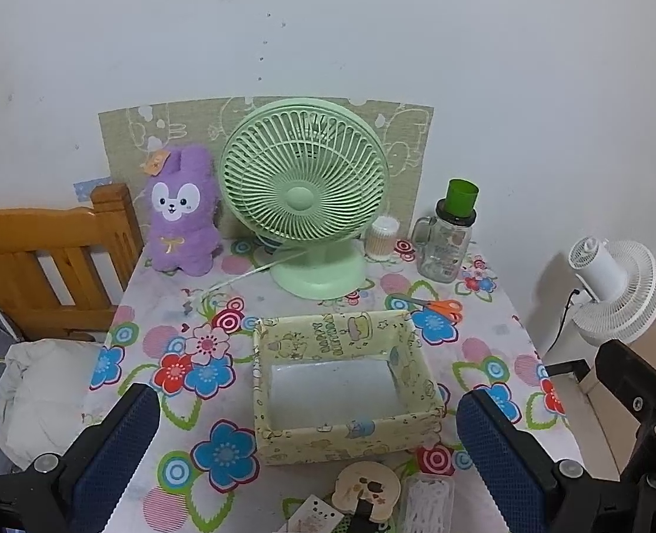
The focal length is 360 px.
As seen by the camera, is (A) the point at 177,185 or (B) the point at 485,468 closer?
(B) the point at 485,468

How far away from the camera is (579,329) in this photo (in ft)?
2.435

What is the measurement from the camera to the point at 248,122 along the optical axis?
0.391 metres

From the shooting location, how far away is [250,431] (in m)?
0.409

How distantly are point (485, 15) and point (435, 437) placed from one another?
66.9 cm

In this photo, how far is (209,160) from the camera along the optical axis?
1.906 ft

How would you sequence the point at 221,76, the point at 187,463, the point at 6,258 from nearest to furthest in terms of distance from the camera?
1. the point at 187,463
2. the point at 221,76
3. the point at 6,258

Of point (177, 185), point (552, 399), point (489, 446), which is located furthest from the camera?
point (177, 185)

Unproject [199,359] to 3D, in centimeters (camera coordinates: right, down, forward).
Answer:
(-18.5, 13.4, 48.6)

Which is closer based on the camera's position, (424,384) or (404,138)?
(424,384)

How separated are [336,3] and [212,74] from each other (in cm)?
23.1

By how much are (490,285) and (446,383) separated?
266 millimetres

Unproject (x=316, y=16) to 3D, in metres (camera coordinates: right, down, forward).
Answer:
(-0.011, -0.391, 0.466)

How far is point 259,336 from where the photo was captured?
409 millimetres

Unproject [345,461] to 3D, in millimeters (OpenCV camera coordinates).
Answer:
(24, 233, 389)

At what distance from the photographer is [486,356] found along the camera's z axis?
524 millimetres

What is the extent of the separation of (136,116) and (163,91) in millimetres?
69

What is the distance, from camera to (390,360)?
1.608 ft

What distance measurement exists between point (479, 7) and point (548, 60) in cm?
18.0

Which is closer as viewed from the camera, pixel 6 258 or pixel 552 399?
pixel 552 399

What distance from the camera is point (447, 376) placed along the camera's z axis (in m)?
0.492

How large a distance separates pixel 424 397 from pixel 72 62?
0.747 meters

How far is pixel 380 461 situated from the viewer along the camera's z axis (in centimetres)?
38.9
